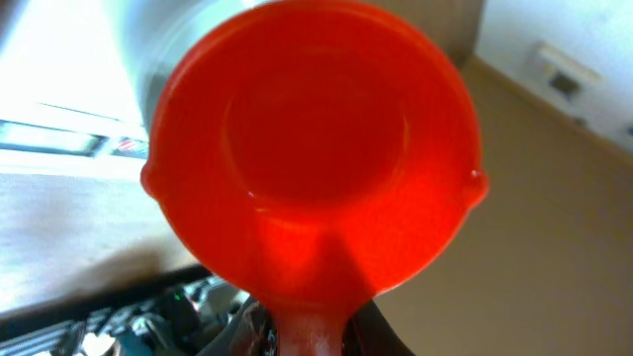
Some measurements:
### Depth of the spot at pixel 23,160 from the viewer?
20 cm, roughly.

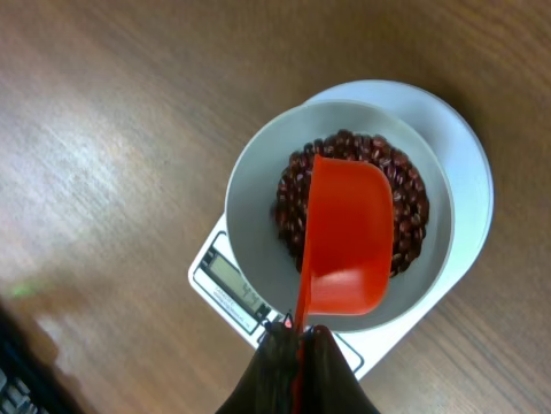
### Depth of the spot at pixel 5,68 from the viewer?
39 cm, roughly.

